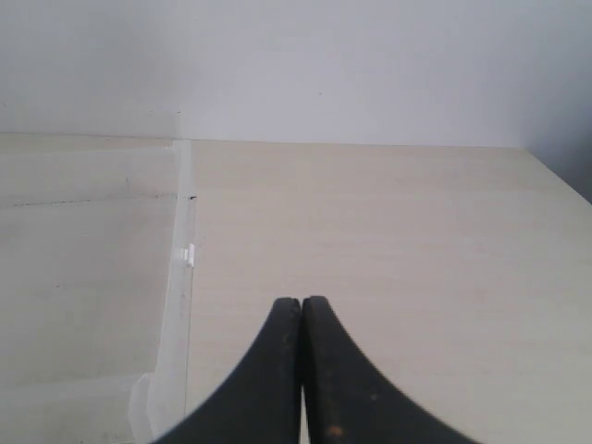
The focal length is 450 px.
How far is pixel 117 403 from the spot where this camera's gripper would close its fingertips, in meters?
0.238

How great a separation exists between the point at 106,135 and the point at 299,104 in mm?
291

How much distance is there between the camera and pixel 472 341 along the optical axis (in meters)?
0.376

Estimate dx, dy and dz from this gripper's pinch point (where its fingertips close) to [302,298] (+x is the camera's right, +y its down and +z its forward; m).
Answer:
(0.005, 0.050, 0.286)

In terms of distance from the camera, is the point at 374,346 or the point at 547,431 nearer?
the point at 547,431

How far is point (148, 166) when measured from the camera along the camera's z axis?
511mm

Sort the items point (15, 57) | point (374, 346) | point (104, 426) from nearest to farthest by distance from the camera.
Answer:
point (104, 426) → point (374, 346) → point (15, 57)

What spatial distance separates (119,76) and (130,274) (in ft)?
1.102

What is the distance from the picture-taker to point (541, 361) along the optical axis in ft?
1.193

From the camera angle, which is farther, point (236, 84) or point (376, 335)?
point (236, 84)

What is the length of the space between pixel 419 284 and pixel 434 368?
98 mm

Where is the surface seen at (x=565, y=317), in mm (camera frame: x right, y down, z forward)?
(240, 100, 408)

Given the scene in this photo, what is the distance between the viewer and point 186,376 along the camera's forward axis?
0.330 m

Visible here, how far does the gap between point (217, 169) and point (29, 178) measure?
21.6 centimetres

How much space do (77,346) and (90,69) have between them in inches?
16.53

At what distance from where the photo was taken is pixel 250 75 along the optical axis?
0.638 metres

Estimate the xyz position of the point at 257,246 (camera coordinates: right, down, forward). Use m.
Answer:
(-0.038, 0.043, 0.467)

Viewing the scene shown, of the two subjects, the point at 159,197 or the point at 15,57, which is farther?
the point at 15,57

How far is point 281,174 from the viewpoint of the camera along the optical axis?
60.8 centimetres

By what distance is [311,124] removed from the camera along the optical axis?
2.248 feet

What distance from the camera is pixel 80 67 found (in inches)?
24.61

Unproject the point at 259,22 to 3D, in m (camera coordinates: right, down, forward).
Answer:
(-0.045, -0.236, 0.595)

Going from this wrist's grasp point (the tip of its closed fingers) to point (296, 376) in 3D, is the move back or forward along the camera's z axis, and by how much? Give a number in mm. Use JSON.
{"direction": "back", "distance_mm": 31}

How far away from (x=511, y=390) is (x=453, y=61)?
450mm

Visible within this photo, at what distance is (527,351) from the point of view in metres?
0.370

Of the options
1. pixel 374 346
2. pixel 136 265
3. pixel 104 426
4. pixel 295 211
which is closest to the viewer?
pixel 104 426

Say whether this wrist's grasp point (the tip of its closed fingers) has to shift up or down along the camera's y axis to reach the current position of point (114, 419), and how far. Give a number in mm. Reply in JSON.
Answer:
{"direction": "down", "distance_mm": 104}
